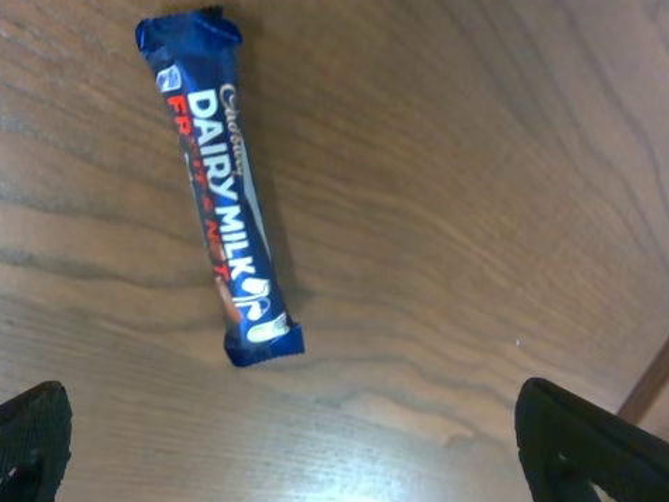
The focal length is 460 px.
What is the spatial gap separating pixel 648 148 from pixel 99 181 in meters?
0.336

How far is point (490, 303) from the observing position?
0.978 ft

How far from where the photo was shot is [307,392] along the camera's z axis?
0.828ft

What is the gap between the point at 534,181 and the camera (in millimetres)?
282

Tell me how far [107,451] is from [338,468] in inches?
5.46

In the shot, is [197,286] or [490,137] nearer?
[197,286]

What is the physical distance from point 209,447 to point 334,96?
0.186 meters

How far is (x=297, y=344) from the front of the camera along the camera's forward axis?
0.212m

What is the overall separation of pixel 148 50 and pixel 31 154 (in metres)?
0.059

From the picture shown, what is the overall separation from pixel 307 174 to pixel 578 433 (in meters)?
0.158

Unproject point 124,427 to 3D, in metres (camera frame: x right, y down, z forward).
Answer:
(-0.100, 0.085, 0.208)

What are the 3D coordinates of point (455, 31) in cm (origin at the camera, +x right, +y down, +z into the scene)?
(5.8, -10.5, 22.6)

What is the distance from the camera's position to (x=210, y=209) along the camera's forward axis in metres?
0.173

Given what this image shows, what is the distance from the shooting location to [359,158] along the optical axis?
0.223 meters

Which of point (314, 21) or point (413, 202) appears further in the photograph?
point (413, 202)

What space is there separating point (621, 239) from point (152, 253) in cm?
31.5

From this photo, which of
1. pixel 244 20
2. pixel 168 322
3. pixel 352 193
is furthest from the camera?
pixel 352 193

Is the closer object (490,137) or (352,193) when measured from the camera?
(352,193)

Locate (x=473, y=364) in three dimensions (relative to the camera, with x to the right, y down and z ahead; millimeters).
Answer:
(90, 74, 309)

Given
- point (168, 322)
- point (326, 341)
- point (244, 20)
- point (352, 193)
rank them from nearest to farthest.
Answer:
1. point (244, 20)
2. point (168, 322)
3. point (352, 193)
4. point (326, 341)

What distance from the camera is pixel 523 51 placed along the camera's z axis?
0.815ft

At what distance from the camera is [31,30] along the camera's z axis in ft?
0.481

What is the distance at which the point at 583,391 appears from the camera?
1.244 feet
